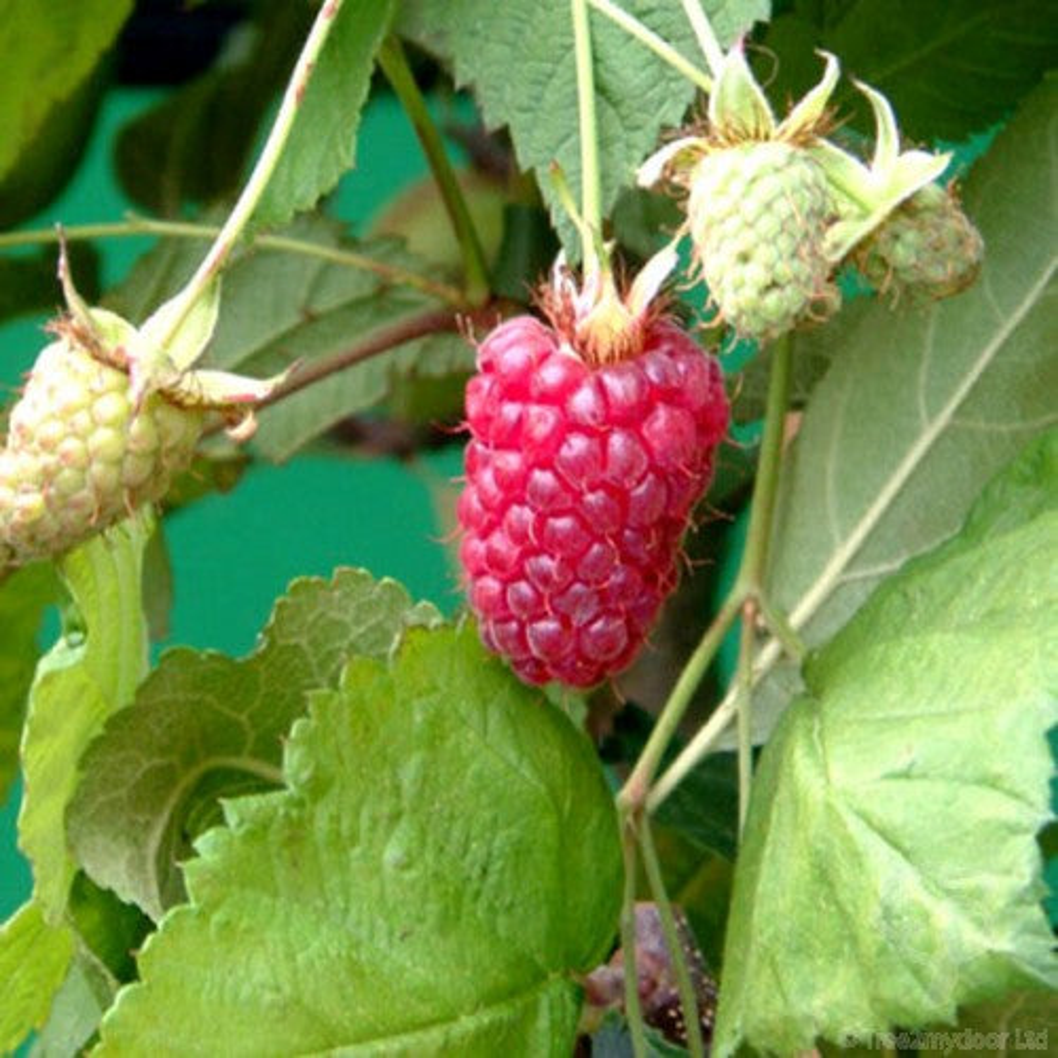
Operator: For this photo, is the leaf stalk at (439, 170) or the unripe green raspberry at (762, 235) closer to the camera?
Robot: The unripe green raspberry.
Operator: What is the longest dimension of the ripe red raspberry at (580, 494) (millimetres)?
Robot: Around 33 mm.
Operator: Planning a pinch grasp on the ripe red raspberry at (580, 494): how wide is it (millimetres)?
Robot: Around 20 mm.
